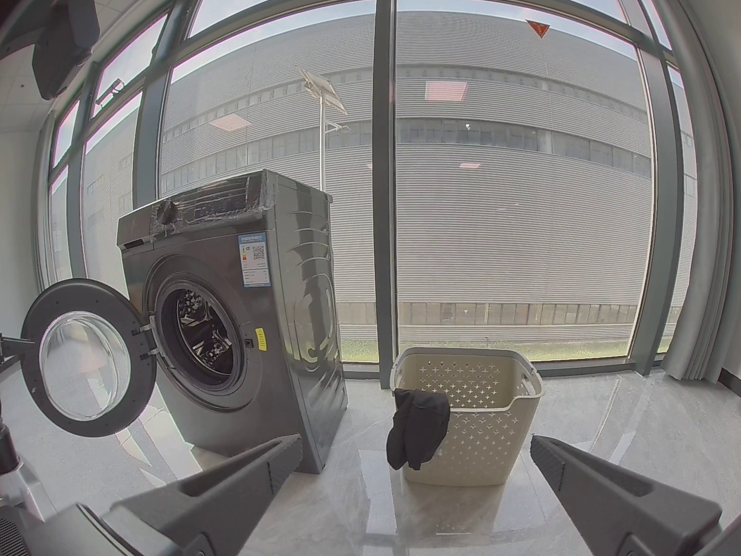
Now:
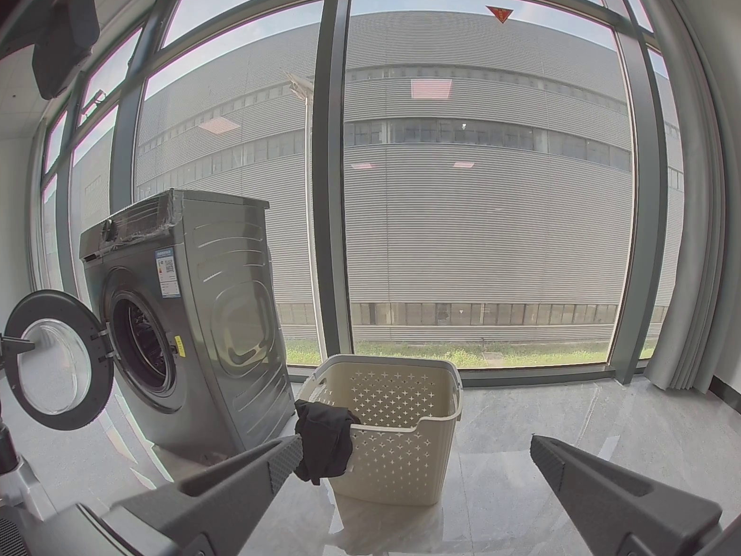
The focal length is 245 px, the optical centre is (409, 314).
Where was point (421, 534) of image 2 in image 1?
[497, 510]
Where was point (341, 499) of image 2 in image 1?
[416, 486]
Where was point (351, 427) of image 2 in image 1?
[450, 411]
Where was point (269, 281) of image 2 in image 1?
[332, 275]
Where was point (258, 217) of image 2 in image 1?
[326, 209]
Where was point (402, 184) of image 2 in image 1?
[454, 186]
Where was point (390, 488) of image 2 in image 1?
[470, 469]
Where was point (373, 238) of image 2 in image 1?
[425, 237]
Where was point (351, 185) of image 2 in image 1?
[405, 185]
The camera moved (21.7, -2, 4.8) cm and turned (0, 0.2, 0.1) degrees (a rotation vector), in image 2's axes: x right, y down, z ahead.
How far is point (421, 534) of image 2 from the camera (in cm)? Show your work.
Match in image 1: (497, 510)
Lens distortion: too large to triangulate
Depth by eye ≈ 50.4 cm
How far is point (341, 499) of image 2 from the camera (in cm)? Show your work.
Match in image 1: (416, 486)
Lens distortion: too large to triangulate
Depth by eye ≈ 60.0 cm
